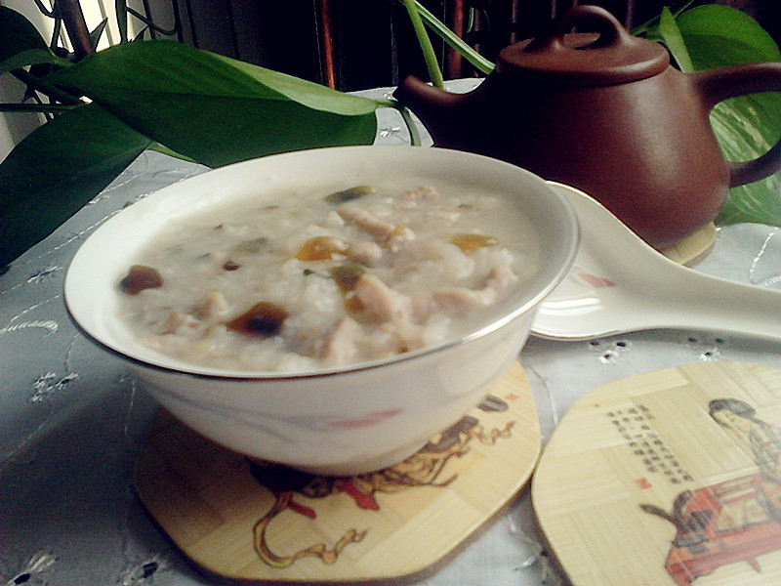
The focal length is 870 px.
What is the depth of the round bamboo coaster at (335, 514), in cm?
22.7
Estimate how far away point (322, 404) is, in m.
0.207
